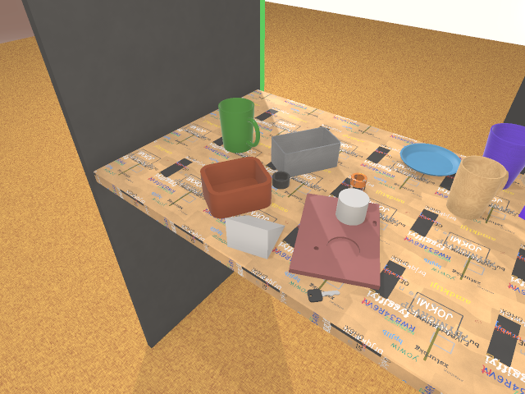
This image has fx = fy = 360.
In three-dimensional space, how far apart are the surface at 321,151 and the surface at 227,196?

23.9 centimetres.

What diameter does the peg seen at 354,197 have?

5.3 centimetres.

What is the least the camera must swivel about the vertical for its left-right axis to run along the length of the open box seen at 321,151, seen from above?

21 deg.

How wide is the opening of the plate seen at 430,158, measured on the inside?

12.3 centimetres.

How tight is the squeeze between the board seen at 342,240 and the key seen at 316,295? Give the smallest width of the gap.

1.8 centimetres.

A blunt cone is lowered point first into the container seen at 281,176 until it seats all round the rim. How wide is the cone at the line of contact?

3.0 centimetres.

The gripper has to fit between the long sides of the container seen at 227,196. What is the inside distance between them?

8.5 centimetres.

